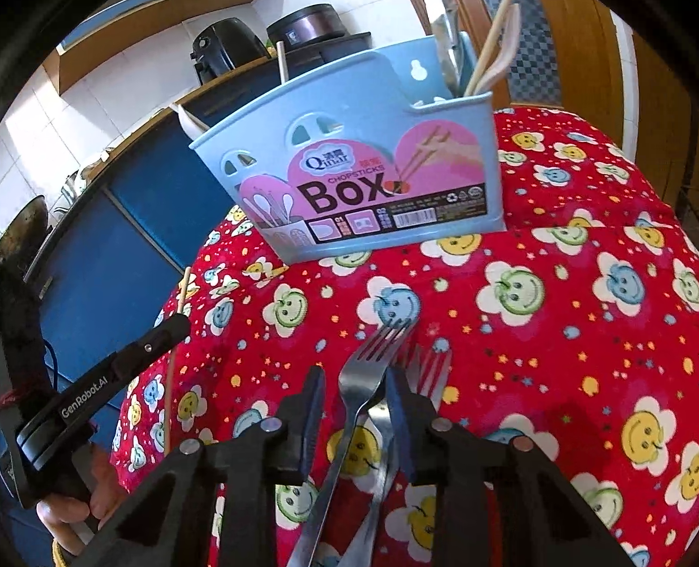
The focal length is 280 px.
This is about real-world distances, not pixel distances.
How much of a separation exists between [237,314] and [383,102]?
0.601ft

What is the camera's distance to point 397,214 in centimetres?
16.9

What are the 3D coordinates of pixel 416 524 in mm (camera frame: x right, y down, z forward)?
(29, 105, 83)

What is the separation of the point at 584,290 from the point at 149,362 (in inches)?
10.43

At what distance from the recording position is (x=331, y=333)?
16.8 centimetres

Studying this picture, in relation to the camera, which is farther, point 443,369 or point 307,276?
point 307,276

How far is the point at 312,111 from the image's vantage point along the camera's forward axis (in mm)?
123

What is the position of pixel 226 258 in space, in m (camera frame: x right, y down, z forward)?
(-0.154, -0.033, 0.321)

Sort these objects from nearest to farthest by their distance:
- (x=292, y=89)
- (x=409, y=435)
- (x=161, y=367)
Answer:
1. (x=409, y=435)
2. (x=292, y=89)
3. (x=161, y=367)

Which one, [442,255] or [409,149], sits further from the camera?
[442,255]

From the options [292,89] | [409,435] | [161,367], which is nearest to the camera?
[409,435]

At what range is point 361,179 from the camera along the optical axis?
0.152 meters

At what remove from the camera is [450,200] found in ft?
0.508

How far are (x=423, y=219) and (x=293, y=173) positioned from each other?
86 mm

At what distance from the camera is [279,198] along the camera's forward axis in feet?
0.576

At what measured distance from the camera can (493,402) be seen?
10.6cm

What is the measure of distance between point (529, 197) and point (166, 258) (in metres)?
0.665

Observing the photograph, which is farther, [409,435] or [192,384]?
[192,384]

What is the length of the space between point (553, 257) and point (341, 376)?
140 mm

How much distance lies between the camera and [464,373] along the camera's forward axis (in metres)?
0.123

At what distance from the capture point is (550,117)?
0.237 m

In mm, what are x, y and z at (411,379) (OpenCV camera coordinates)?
(31, 48, 130)

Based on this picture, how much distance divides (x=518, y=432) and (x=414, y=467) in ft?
0.218
